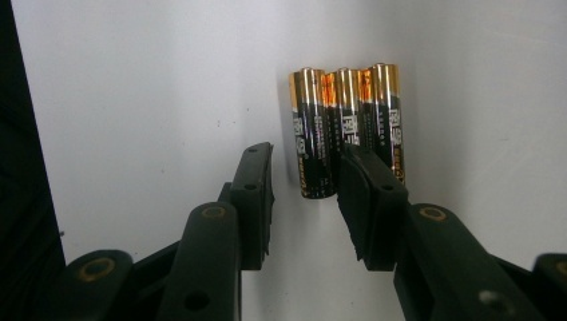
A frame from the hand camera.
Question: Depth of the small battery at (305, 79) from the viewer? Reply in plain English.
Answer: The camera is 11 cm from the small battery at (305, 79).

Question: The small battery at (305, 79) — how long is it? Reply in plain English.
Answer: Around 5 cm long.

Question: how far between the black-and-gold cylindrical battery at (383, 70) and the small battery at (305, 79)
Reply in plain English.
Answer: About 3 cm, straight-line.

